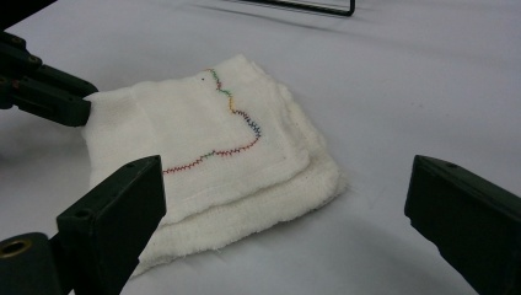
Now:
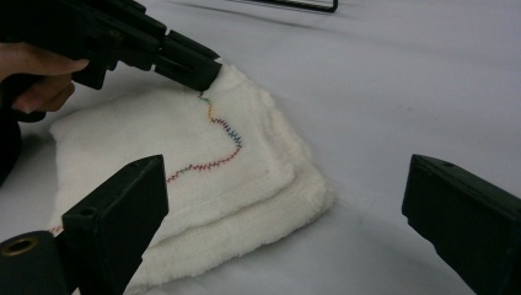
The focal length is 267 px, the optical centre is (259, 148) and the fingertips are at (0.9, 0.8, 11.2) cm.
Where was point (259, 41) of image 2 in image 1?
[279, 41]
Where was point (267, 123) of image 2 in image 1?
[285, 114]
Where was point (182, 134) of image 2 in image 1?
[205, 123]
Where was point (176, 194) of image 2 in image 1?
[200, 176]
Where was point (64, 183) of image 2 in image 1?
[97, 164]
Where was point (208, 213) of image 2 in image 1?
[229, 193]
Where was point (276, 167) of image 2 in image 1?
[292, 154]
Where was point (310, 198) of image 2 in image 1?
[324, 182]
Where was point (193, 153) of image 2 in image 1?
[216, 140]
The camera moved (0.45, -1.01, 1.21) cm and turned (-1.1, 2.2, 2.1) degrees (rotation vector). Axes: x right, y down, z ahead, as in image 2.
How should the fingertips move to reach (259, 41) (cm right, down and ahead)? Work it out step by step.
Match in image 1: (279, 41)
Lens distortion: small
Without the rotation = (279, 41) rotated by (1.1, -2.2, -2.1) degrees = (265, 35)
Disparity in x = 265 - 259 = 6 px, too small to triangulate
Estimated depth: about 23.0 cm
Right of the camera = (x - centre x) * depth / focal length = (259 - 259) * 23.0 / 267 = 0.0 cm
Down from the camera = (y - centre y) * depth / focal length = (41 - 148) * 23.0 / 267 = -9.2 cm
From the fingertips = (right, down, depth) - fingertips = (0.0, -9.2, 23.0) - (0.9, 0.8, 11.2) = (-0.9, -10.0, 11.8) cm
Would closing now pinch that exact spot? no
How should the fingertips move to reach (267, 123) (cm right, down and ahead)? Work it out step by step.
Match in image 1: (285, 114)
Lens distortion: small
Without the rotation = (285, 114) rotated by (1.1, -2.2, -2.1) degrees = (273, 108)
Disparity in y = 108 - 123 = -15 px
Pixels from centre = 108 - 148 = -40 px
Depth = (focal length * move down - pixels from centre * move ahead) / disparity = (267 * (-1.01) - (-40) * 1.21) / (-15) = (-269.67 - (-48.4)) / (-15) = -221.27 / (-15) = 14.8 cm
Right of the camera = (x - centre x) * depth / focal length = (267 - 259) * 14.8 / 267 = 0.4 cm
Down from the camera = (y - centre y) * depth / focal length = (123 - 148) * 14.8 / 267 = -1.4 cm
From the fingertips = (right, down, depth) - fingertips = (0.4, -1.4, 14.8) - (0.9, 0.8, 11.2) = (-0.5, -2.2, 3.6) cm
Would closing now pinch that exact spot? no
